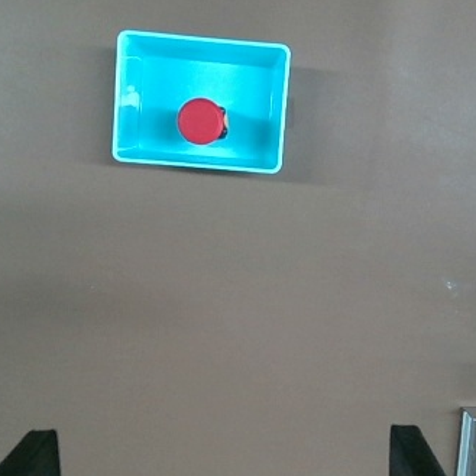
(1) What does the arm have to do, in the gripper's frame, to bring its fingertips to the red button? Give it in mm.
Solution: left: 40 millimetres / up: 126 millimetres / forward: 310 millimetres
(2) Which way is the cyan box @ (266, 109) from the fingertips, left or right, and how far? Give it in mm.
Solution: right: 13 millimetres
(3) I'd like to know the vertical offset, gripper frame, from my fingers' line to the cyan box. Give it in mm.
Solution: up: 144 millimetres
